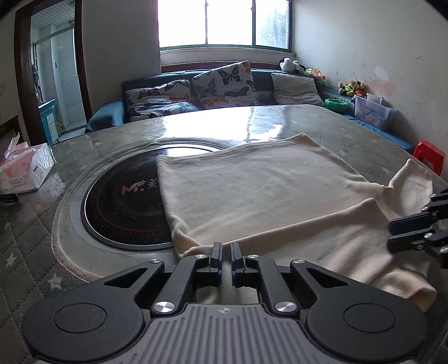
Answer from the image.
### Compute the depth difference, the black round hob located at x=126, y=201 minus the spot at x=301, y=245. I need it in inches. Round it.
Approximately 3 in.

### How much distance separates the camera from the plastic bin located at x=372, y=112 (inches)? Round it.
Somewhere near 60 in.

### Which has more distance from the camera: the spot at x=162, y=141 or the round table located at x=251, y=123?
That's the round table located at x=251, y=123.

### How far back from the spot at x=162, y=190 is the spot at x=281, y=104 along the optical axis (inches)? Round it.
The spot at x=281, y=104 sits 68 in further back.

